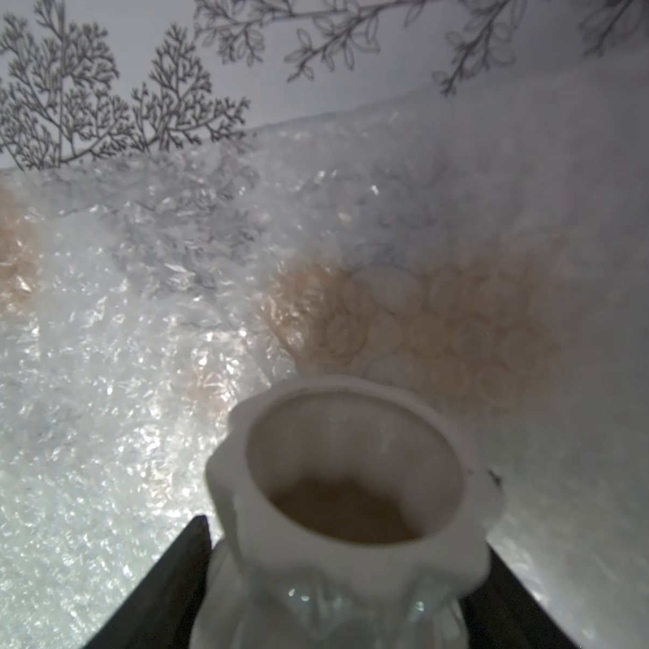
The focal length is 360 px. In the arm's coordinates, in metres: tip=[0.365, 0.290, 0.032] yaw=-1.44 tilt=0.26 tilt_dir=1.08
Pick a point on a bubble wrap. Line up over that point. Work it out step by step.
Bubble wrap: pixel (39, 336)
Going straight down, the gripper lands at: (337, 487)
Gap right in the image ≈ -0.098 m
Gap up in the image ≈ 0.038 m
Image right, in the arm's axes = (cos(yaw), sin(yaw)) = (cos(-1.44), sin(-1.44)) = (0.130, -0.991)
Image up, in the arm's axes = (-sin(yaw), cos(yaw)) = (0.991, 0.130)
Move = gap right × image right + gap up × image up = -0.098 × (0.130, -0.991) + 0.038 × (0.991, 0.130) = (0.025, 0.102) m
Target = tip + move = (0.365, 0.290) + (0.025, 0.102) = (0.390, 0.392) m
Length of the move = √(0.025² + 0.102²) = 0.105 m
Already lined up (within 0.02 m)? 0.105 ≥ 0.02, so no
